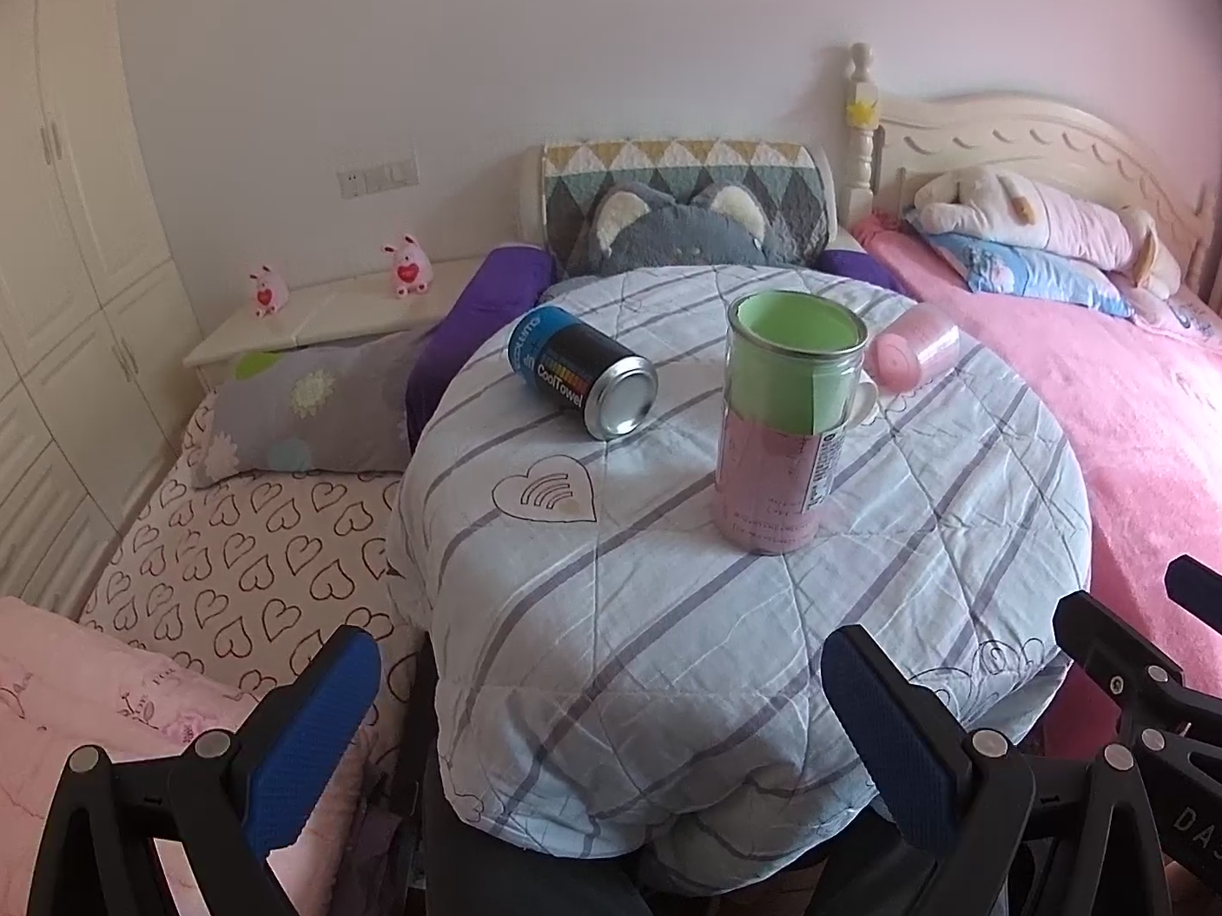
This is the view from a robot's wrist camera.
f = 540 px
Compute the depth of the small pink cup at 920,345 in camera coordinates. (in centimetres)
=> The small pink cup at 920,345 sits about 36.3 cm away.
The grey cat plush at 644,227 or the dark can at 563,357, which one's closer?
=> That's the dark can.
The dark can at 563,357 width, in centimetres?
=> Maybe 5.7 cm.
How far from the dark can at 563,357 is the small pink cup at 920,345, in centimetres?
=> ~28.3 cm
